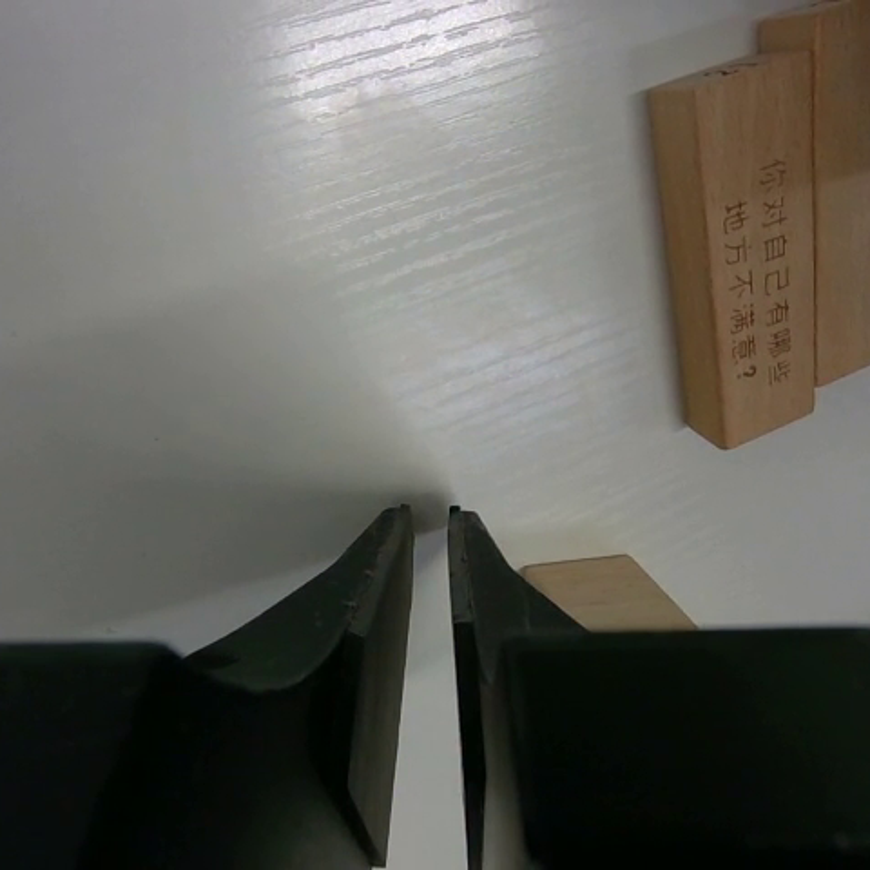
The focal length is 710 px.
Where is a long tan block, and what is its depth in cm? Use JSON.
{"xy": [734, 122], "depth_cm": 12.3}
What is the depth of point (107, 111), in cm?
10.5
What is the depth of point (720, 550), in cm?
18.8
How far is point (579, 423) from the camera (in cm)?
15.6
